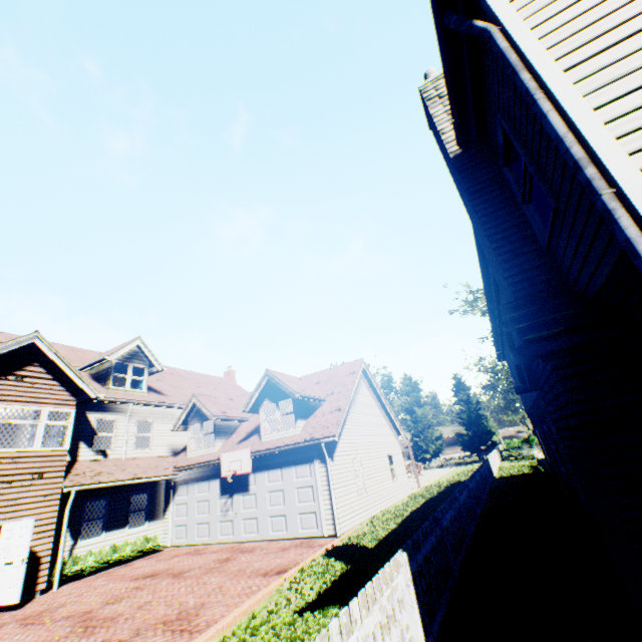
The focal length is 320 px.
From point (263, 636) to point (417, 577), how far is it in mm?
3150

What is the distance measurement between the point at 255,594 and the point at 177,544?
10.3 meters

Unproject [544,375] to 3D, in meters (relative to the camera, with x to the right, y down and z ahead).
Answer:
(2.86, 0.70, 4.11)

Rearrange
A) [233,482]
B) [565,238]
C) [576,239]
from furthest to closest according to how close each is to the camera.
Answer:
[233,482] > [565,238] > [576,239]

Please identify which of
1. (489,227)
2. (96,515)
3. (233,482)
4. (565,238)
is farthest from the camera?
(96,515)

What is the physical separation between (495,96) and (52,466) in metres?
17.1

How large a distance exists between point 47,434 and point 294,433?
9.84 meters

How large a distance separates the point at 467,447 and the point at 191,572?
4222cm

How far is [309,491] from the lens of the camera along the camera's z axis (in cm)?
1312

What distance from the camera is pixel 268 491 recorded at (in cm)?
1402

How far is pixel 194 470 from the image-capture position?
53.6 ft

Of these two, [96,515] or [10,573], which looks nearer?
[10,573]

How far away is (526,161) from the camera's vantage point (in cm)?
371

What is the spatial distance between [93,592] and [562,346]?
14639mm

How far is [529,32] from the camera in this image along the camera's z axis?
9.62 ft

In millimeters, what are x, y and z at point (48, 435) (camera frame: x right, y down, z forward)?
(-10811, 4559, 12742)

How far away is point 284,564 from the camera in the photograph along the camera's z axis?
980 cm

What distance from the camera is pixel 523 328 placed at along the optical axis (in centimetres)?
354

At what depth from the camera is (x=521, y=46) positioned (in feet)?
9.61

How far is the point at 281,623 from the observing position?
581 cm

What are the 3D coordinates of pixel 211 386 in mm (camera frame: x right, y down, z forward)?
(-8785, 5255, 25672)

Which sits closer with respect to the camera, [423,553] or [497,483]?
[423,553]

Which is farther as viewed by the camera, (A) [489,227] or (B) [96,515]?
(B) [96,515]
